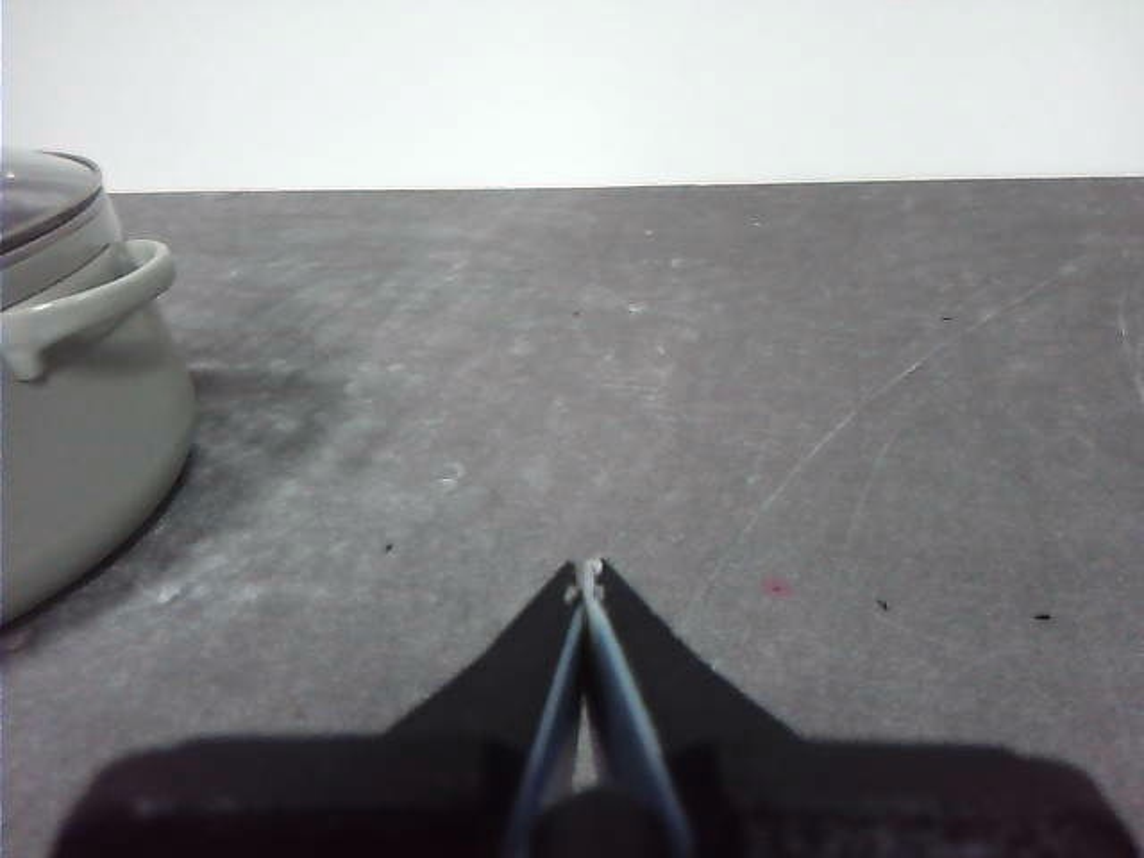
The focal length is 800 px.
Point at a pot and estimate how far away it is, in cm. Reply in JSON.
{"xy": [83, 412], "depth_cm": 30.1}
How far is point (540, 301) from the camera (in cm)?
54.8
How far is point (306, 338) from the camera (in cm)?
52.5
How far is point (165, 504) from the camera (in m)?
0.38
